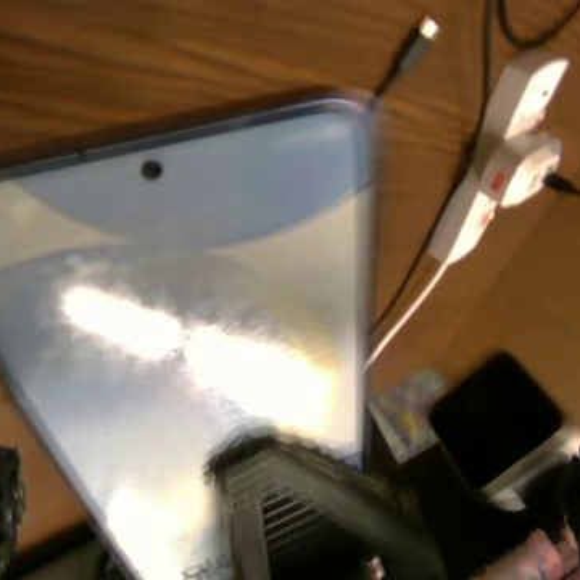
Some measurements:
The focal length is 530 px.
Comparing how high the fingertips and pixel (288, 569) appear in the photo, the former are higher.
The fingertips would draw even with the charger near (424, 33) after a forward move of 256 mm.
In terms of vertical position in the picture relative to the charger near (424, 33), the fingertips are further down.
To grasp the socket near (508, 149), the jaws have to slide right.
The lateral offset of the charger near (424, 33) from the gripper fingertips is 80 mm right.
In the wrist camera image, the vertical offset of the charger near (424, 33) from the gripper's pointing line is 74 mm up.
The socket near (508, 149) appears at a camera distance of 409 mm.
